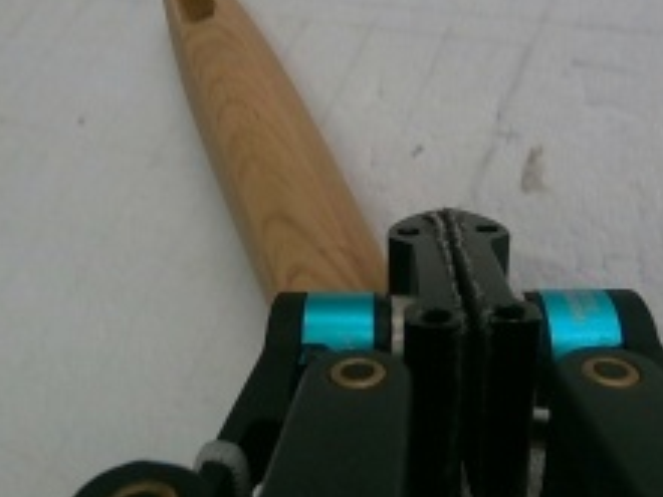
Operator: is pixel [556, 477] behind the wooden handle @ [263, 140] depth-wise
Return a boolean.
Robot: false
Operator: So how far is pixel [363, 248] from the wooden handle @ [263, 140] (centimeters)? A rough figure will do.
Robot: Looks like 3 centimeters.
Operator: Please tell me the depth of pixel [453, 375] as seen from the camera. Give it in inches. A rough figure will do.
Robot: Depth: 3 inches.
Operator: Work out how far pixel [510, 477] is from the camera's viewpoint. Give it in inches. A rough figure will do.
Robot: 3 inches from the camera.
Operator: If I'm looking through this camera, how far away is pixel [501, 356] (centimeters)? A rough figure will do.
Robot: Maybe 7 centimeters.
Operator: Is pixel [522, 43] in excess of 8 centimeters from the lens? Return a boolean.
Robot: true
